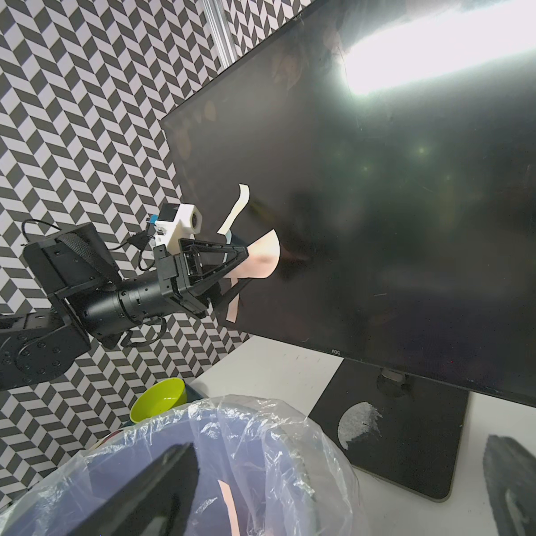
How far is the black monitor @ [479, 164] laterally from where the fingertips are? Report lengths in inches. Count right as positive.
+4.8
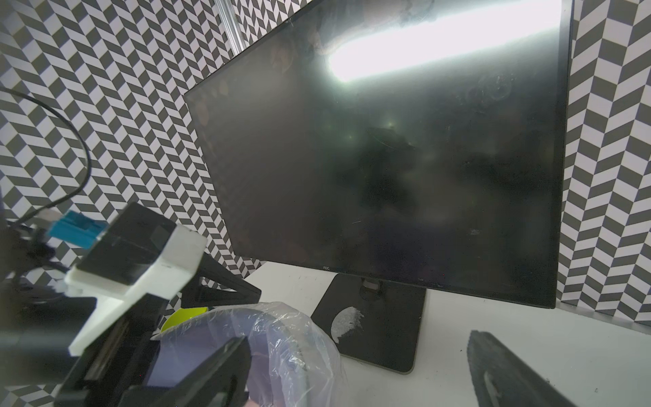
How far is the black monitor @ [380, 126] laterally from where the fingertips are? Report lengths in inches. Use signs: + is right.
+1.9
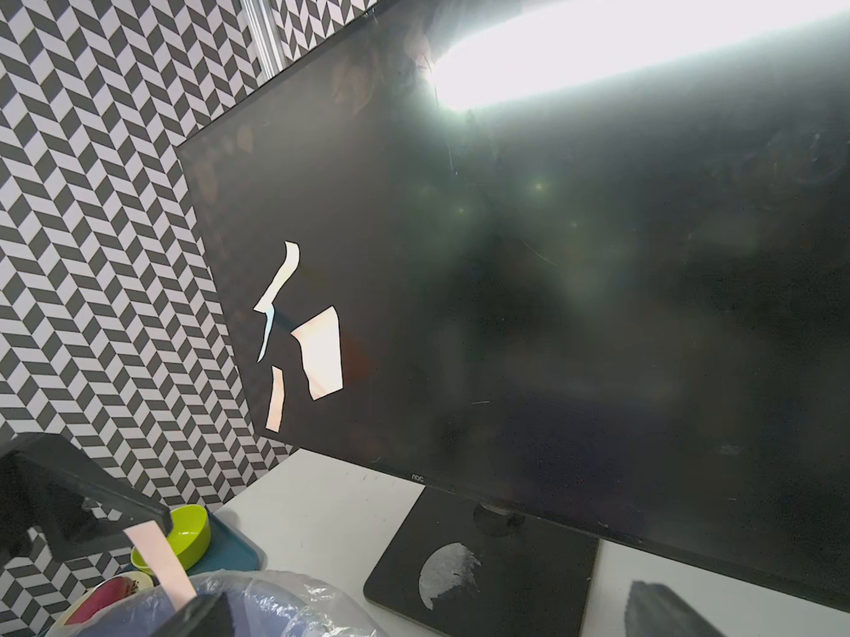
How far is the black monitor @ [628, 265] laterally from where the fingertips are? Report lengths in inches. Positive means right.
+5.0
